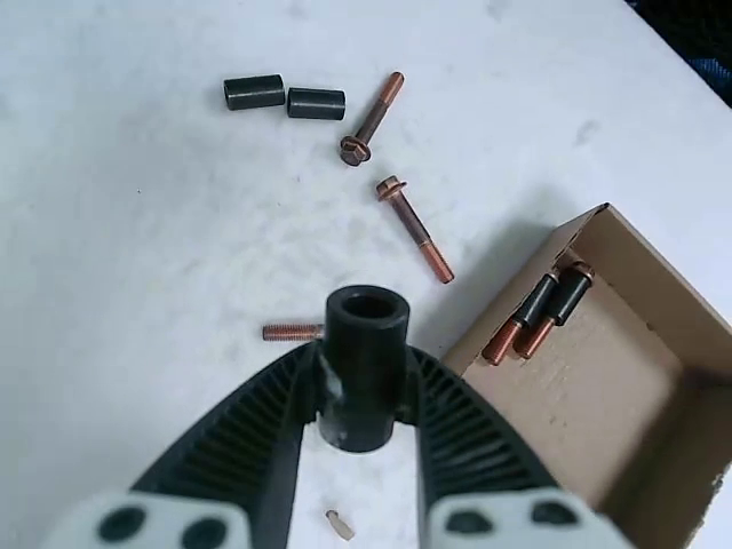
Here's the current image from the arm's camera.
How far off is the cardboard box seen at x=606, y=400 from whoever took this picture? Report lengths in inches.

about 13in

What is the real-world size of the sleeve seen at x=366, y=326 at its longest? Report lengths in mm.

about 42mm

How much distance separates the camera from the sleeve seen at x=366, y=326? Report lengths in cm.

about 11cm

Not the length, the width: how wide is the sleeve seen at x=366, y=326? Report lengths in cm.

about 2cm

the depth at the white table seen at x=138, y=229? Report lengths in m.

about 0.28m

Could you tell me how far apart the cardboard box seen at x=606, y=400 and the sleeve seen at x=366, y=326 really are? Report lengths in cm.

about 27cm

